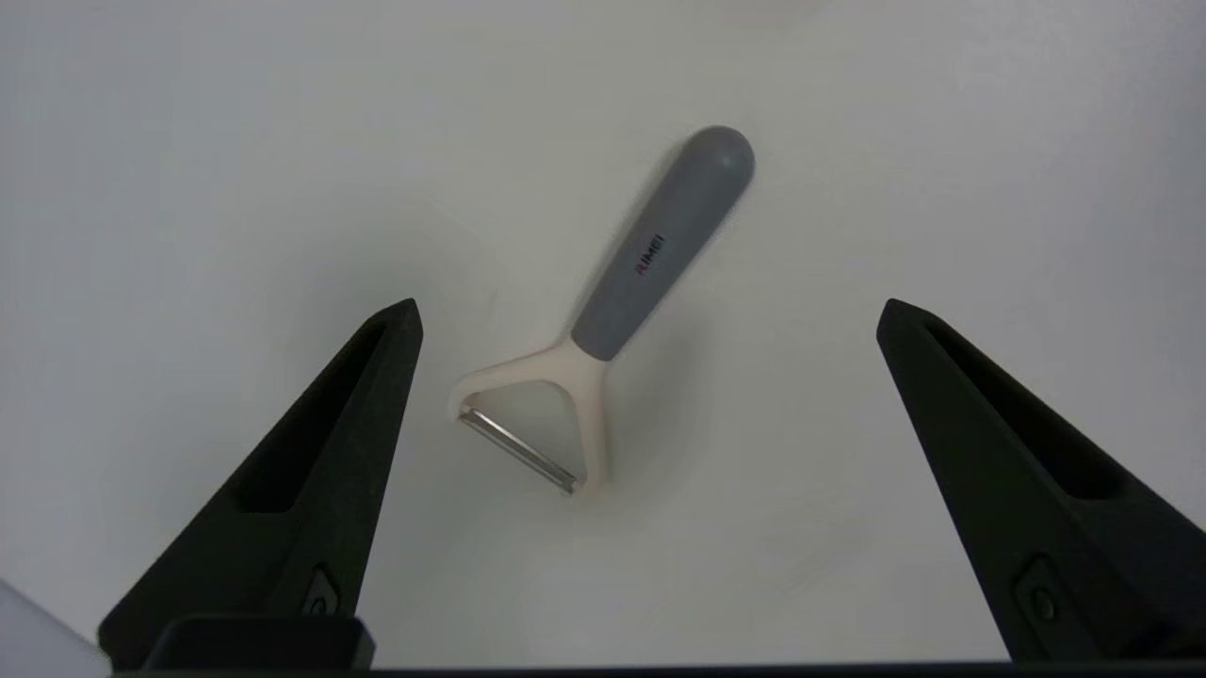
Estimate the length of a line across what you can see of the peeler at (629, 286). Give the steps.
Real size ≈ 14.1 cm
Edge pixels: (514, 457), (735, 131)
Apparent size = √((735 - 514)² + (457 - 131)²) = 394 px
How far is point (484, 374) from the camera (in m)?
0.23
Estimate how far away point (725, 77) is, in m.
0.19
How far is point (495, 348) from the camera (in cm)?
22.9
